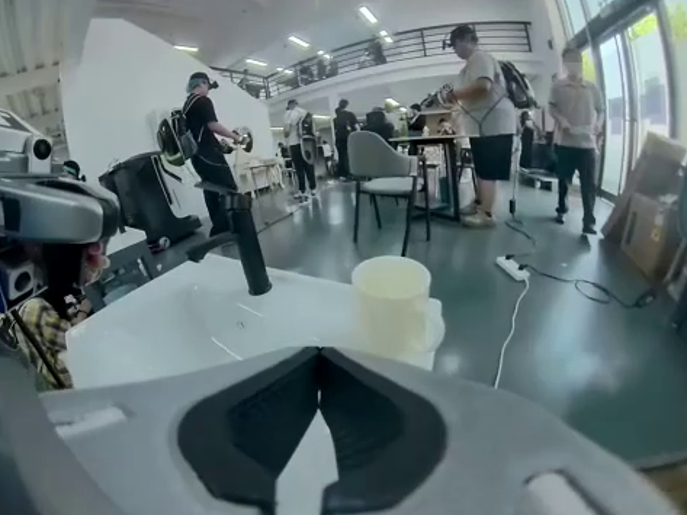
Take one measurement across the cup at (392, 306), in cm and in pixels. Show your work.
True size ≈ 7.2 cm
Endpoints: (358, 306), (429, 306)
Size in pixels = 429 - 358 = 71 px
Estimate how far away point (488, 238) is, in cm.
144.2
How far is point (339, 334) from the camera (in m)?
0.285
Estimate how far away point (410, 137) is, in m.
1.586
